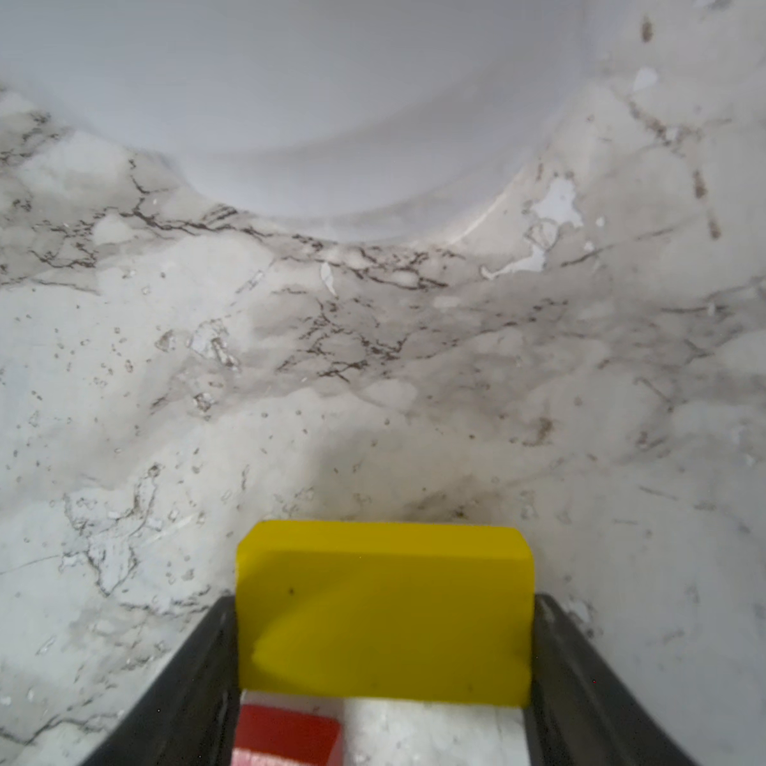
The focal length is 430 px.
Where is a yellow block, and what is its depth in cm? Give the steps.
Position in the image: (376, 610)
Edge pixels: (236, 606), (531, 617)
Size in pixels = √((531 - 236)² + (617 - 606)²) = 295 px
Actual size ≈ 5.9 cm
Depth = focal length · actual size / size in pixels = 430 · 5.9 / 295 = 8.6 cm
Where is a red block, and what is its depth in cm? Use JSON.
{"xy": [278, 738], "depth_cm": 10.2}
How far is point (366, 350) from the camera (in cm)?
11.6
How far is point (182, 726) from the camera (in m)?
0.07
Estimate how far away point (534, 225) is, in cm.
10.9
